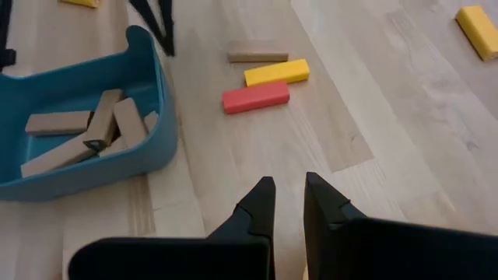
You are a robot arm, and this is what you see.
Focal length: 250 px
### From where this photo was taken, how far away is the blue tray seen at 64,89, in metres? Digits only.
0.288

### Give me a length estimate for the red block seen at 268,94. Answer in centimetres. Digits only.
7.4

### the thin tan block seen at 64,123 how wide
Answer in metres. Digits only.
0.025

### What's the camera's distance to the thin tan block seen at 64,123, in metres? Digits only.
0.284

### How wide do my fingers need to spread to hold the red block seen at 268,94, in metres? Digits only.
0.025

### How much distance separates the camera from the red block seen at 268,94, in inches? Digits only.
11.2

